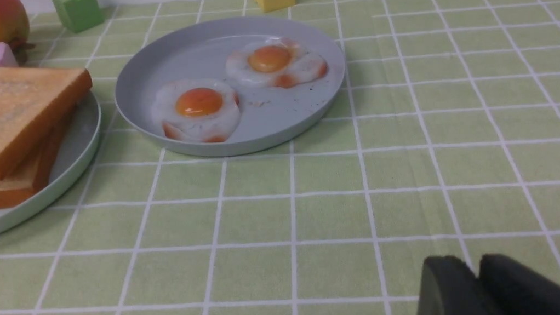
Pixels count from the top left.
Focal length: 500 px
(1) Give the pixel coordinates of a checked cloth. Answer in JSON.
Solution: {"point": [291, 213]}
(2) Depth to pixel (448, 205), please. I need it in centimetres. Answer in JSON.
Solution: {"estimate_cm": 30.6}
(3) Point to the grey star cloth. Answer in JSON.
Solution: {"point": null}
